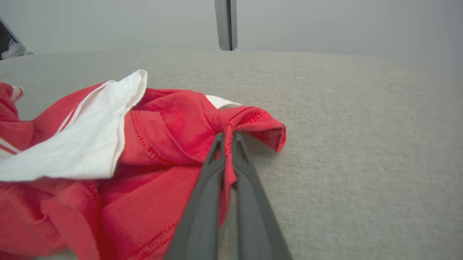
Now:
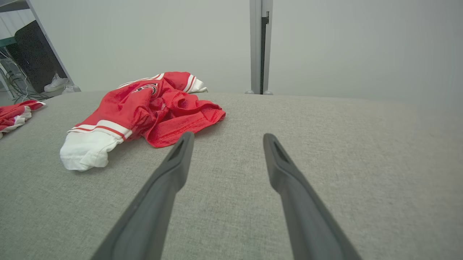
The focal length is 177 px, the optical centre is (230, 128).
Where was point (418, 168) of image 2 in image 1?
[361, 128]
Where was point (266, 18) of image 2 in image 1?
out of view
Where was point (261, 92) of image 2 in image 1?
[230, 49]
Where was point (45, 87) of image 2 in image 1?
[3, 54]
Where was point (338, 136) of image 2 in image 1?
[282, 94]
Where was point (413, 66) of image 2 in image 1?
[392, 19]
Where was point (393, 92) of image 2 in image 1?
[368, 49]
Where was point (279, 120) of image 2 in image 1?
[222, 77]
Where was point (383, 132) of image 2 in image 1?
[334, 88]
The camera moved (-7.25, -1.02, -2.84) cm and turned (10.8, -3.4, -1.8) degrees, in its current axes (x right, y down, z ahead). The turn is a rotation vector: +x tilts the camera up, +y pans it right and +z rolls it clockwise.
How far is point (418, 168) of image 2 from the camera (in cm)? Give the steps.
In image 1: (361, 128)
Lens distortion: too large to triangulate
Depth by eye ≈ 18.6 cm
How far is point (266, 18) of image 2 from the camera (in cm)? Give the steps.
In image 1: out of view, so can't triangulate
Depth by eye ≈ 52.6 cm
